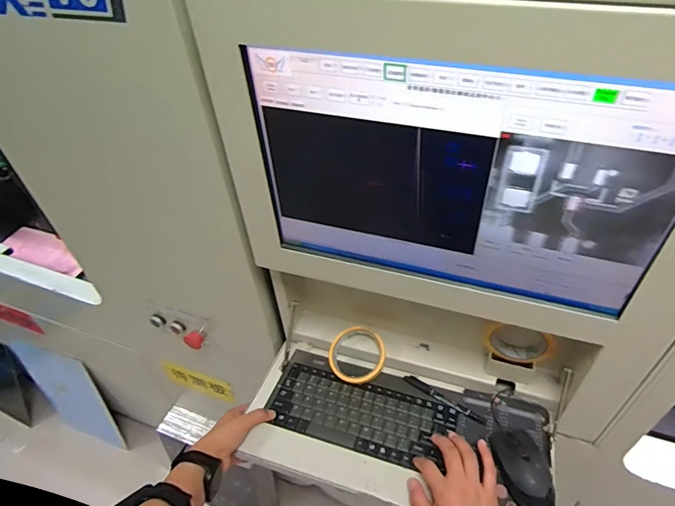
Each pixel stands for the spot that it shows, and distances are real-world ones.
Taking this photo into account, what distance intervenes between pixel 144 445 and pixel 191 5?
1475 millimetres

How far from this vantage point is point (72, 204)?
1.140 metres

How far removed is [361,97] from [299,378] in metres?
0.463

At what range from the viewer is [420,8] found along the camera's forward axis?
48.7 cm

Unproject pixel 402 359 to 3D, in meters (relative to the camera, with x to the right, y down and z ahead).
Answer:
(0.107, 0.174, 0.690)

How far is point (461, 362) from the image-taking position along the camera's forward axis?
67.3cm

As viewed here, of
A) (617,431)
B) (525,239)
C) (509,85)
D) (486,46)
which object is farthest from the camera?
(617,431)

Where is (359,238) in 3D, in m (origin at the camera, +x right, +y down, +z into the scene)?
(0.030, -0.018, 0.553)

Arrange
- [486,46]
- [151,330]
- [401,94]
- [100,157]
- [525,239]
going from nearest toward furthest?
[401,94] → [525,239] → [486,46] → [100,157] → [151,330]

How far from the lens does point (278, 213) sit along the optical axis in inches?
21.05

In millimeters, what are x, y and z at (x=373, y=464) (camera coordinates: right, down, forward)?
(50, 289, 580)

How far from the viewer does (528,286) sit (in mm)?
470

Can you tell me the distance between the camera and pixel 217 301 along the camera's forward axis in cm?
143.9

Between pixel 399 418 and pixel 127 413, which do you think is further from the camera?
pixel 127 413

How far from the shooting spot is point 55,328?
128.2cm

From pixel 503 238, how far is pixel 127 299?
1177mm

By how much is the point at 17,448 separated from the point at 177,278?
2.463 feet

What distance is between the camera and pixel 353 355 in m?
0.705

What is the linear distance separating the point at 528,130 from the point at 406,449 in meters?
0.455

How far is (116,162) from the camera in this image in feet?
3.660

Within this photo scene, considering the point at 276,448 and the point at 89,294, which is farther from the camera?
the point at 89,294

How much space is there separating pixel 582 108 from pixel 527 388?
0.449m

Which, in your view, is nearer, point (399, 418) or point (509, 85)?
point (509, 85)
